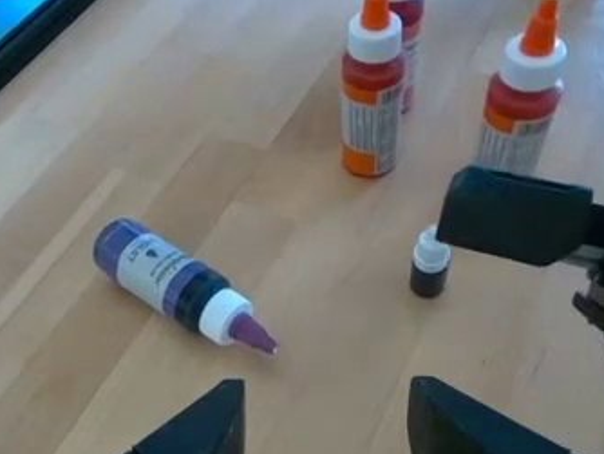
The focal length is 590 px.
| grip width for the purple bottle located at (179, 286) | 34 millimeters. |
| range the purple bottle located at (179, 286) to the tiny black bottle located at (427, 264) | 127 millimeters. |
| the purple bottle located at (179, 286) depth from viewpoint | 306 millimeters. |
| distance camera to the tiny black bottle located at (427, 264) | 297 millimeters. |
